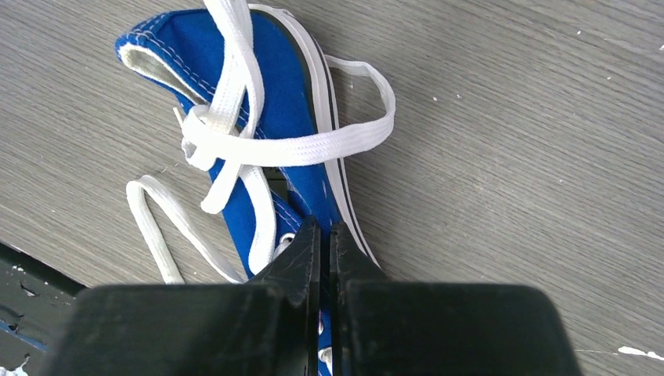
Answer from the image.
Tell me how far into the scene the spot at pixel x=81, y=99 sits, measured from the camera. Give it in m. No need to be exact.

0.22 m, roughly.

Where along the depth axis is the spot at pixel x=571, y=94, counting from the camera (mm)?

I'd estimate 167 mm.

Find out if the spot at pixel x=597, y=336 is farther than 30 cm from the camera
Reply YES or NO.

NO

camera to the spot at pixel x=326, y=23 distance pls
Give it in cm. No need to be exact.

I'd say 18 cm.

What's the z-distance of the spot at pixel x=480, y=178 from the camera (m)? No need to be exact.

Roughly 0.18 m from the viewpoint.

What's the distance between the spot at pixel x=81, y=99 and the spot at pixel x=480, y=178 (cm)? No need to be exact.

Roughly 25 cm in a straight line.

